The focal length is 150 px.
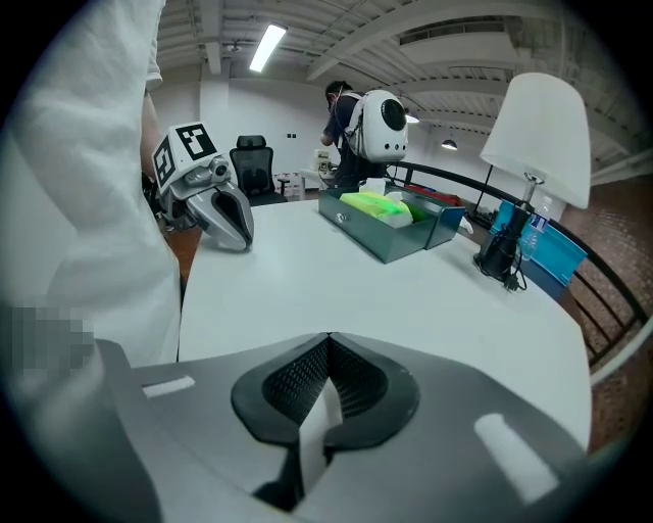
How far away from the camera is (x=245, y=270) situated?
0.644ft

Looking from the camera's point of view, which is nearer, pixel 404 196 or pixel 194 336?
pixel 194 336

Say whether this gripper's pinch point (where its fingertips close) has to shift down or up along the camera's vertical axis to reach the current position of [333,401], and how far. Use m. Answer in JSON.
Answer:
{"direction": "down", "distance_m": 0.052}

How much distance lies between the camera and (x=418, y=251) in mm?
265

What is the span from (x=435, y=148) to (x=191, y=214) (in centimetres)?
616.5

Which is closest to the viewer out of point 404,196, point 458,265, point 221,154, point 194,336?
point 194,336

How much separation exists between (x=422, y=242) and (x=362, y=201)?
0.440 feet

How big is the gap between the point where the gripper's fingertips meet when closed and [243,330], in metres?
0.08

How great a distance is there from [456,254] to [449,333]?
214 millimetres

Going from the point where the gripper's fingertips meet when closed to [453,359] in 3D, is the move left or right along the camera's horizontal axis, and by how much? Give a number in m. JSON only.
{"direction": "right", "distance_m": 0.130}

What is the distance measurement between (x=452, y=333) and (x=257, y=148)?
221.4 cm

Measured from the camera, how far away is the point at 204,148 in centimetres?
15.3

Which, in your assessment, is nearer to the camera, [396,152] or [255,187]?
[396,152]

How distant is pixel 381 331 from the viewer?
139 millimetres

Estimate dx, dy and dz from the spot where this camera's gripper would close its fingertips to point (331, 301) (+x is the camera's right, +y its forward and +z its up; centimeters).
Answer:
(1.1, 6.0, 0.5)

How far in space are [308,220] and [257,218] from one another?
126mm

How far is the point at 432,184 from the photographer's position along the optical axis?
354.8 centimetres

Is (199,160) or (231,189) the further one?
(231,189)

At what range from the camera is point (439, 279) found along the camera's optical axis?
0.675 feet

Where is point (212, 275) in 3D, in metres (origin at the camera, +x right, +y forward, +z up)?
(-0.158, 0.182, -0.023)

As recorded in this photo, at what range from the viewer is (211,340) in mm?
114

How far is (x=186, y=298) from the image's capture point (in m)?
0.14

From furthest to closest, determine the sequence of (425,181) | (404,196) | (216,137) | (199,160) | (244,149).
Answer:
(425,181)
(216,137)
(244,149)
(404,196)
(199,160)

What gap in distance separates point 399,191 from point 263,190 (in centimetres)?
183.1

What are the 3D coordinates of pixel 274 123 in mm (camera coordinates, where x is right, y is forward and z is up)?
(-1142, 2597, 2927)

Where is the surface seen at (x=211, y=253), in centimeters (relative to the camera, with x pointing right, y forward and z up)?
(-19.2, 22.0, 0.8)

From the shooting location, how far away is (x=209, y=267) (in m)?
0.19
